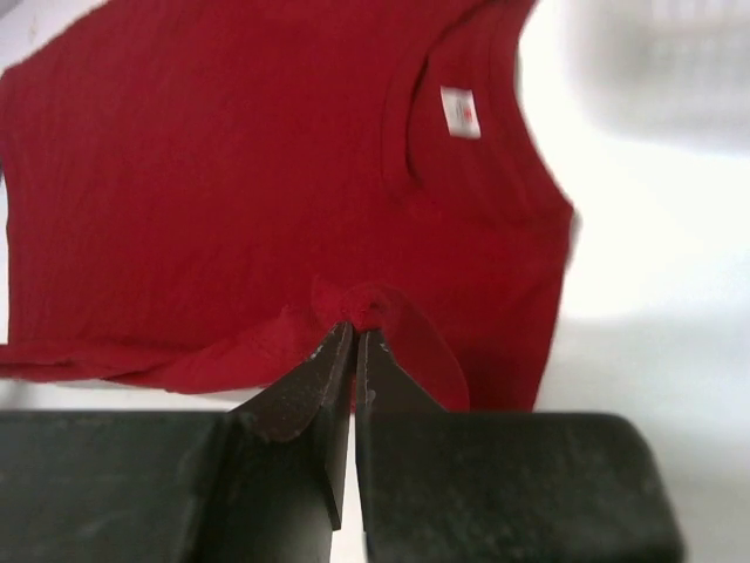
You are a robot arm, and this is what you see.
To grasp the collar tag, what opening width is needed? Probably around 1.9 centimetres.
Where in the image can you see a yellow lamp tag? The camera can't see the yellow lamp tag from here.
